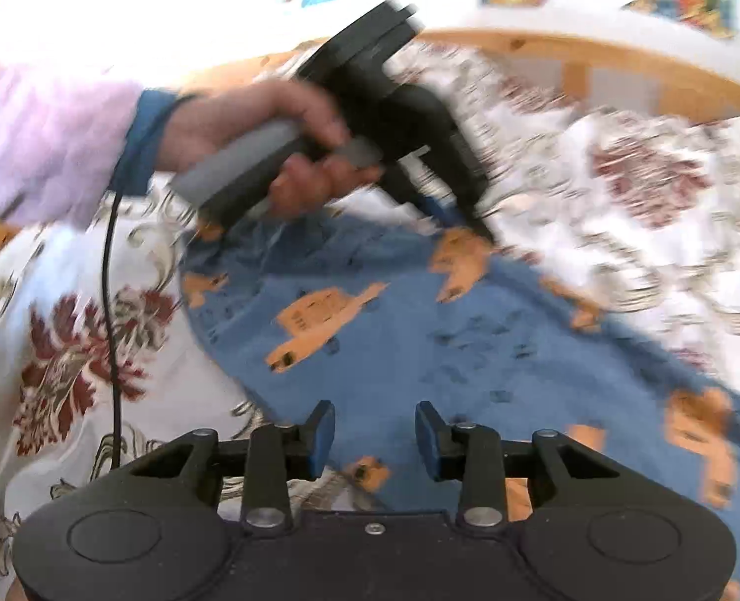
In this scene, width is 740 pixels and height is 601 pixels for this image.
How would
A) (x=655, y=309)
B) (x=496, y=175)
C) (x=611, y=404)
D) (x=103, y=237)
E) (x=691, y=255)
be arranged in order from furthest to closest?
(x=496, y=175), (x=103, y=237), (x=691, y=255), (x=655, y=309), (x=611, y=404)

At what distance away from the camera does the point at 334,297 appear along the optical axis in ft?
0.81

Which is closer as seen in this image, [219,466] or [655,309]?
[219,466]

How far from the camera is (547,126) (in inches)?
16.90

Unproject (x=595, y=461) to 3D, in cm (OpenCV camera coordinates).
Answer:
(5.1, 3.6, 6.7)

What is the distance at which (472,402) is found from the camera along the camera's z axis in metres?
0.18

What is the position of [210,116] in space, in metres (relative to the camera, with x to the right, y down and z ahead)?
(-0.094, -0.110, 0.185)

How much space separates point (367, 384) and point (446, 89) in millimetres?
452

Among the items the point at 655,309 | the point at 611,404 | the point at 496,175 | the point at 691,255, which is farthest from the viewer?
the point at 496,175

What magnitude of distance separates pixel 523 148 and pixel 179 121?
1.300ft

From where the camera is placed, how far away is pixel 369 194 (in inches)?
13.65

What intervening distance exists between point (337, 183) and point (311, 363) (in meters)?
0.11

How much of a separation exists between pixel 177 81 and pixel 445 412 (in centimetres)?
64.0

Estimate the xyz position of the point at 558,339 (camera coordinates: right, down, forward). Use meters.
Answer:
(0.107, 0.021, 0.190)

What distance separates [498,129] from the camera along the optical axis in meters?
0.45

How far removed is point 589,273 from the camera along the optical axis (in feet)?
0.77

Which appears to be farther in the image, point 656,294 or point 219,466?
point 656,294

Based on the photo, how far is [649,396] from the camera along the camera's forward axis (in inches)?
5.96

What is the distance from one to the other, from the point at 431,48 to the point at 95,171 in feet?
1.79

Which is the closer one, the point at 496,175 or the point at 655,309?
the point at 655,309

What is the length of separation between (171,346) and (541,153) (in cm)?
42.8

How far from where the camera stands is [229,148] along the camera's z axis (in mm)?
187

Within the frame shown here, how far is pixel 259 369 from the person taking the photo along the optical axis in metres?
0.21
